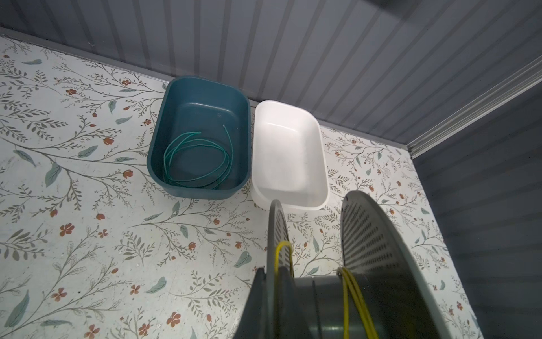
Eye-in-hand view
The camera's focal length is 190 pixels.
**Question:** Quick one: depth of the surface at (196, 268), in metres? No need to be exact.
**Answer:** around 0.31 m

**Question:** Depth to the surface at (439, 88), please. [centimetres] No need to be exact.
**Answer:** around 51 cm

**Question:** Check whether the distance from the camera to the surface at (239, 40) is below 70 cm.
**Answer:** yes

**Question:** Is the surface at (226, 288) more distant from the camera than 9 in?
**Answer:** yes

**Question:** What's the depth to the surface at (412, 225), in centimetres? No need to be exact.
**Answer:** around 51 cm

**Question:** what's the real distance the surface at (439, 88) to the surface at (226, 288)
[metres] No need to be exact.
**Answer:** around 0.68 m

